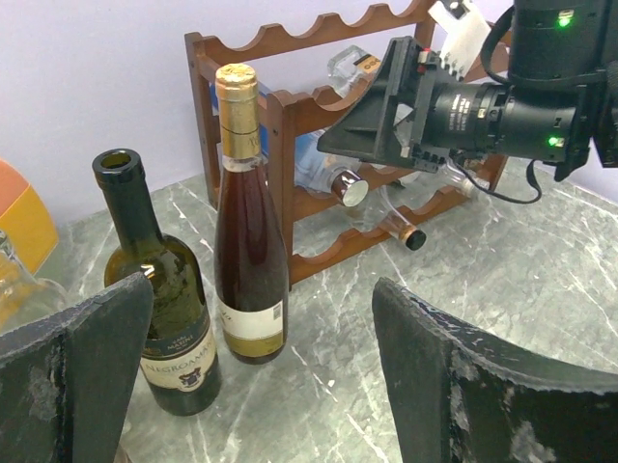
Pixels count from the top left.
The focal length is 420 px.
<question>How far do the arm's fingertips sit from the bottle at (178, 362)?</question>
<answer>241 mm.</answer>
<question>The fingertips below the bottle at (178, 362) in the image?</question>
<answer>No.</answer>
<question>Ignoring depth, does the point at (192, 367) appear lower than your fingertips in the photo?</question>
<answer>Yes.</answer>
